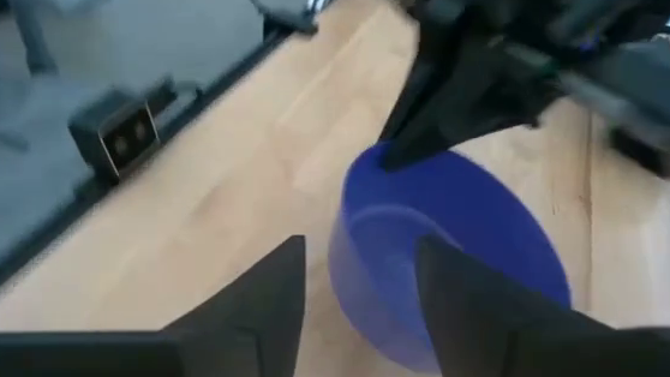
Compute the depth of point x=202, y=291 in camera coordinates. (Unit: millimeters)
Roughly 238 millimeters from the viewpoint.

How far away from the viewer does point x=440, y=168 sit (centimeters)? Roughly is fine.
Around 22 centimeters.

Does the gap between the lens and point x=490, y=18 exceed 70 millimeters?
Yes.

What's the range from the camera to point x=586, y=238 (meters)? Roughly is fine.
0.31 meters from the camera.

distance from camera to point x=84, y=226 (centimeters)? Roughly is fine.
It's 25 centimeters away.

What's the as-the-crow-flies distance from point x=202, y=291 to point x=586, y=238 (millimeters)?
Somewhere around 290 millimeters.

